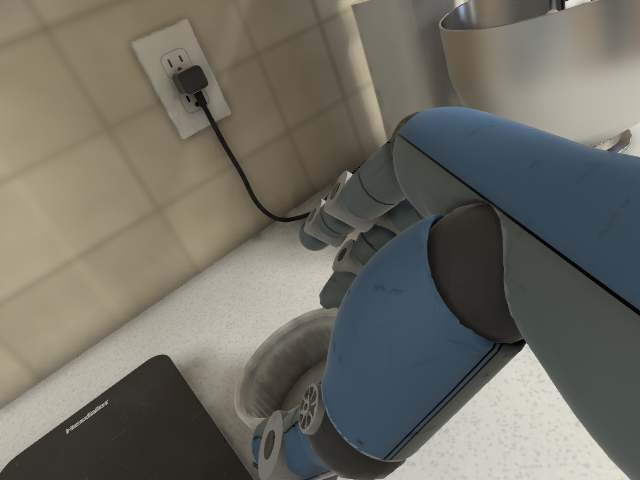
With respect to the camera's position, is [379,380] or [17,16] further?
[17,16]

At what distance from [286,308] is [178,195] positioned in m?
0.208

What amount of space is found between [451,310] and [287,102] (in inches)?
21.37

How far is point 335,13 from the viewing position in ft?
2.035

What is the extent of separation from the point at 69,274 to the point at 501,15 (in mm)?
558

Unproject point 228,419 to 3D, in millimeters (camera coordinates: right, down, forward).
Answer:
(-76, 149, 373)

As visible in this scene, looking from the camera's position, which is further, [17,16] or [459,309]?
[17,16]

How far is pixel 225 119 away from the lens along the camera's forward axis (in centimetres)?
56.8

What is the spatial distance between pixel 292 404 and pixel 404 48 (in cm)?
39.0

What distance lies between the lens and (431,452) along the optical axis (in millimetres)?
290

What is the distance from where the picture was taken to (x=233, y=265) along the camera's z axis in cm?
58.6

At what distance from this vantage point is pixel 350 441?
5.52 inches

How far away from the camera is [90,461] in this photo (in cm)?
36.4

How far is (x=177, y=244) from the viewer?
22.50 inches

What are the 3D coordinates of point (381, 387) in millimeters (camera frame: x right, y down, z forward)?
(17, 42, 127)

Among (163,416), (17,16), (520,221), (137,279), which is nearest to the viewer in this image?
(520,221)

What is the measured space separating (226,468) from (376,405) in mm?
229

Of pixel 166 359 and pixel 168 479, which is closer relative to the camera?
pixel 168 479

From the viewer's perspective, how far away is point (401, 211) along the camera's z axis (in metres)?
0.258

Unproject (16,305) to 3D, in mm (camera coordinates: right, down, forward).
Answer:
(-327, 71, 486)

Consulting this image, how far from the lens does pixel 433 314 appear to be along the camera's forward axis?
114mm

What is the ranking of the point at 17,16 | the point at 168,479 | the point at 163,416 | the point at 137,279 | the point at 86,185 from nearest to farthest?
the point at 168,479
the point at 163,416
the point at 17,16
the point at 86,185
the point at 137,279

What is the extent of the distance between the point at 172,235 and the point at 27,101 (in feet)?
0.676
